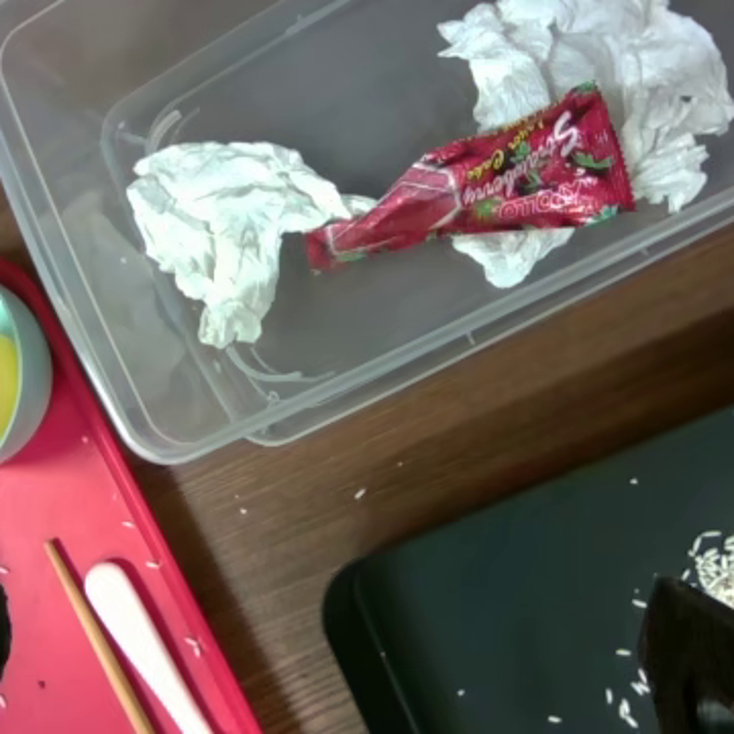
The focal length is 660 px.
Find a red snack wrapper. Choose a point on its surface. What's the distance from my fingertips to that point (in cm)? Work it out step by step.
Where the fingertips would meet: at (323, 607), depth ~ 9.5 cm
Red snack wrapper: at (522, 176), depth ~ 27.1 cm
Forward = object depth - fingertip depth = 27.1 - 9.5 = 17.6 cm
Right of the fingertips ~ 8.2 cm
Down from the fingertips ~ -11.2 cm
Distance = sqrt(forward**2 + right**2 + down**2) = sqrt(17.6**2 + 8.2**2 + (-11.2)**2) = 22.4 cm
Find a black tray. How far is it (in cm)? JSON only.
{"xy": [482, 618], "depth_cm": 29.9}
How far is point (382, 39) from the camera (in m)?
0.314
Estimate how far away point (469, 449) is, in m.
0.303
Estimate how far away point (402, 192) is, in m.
0.280
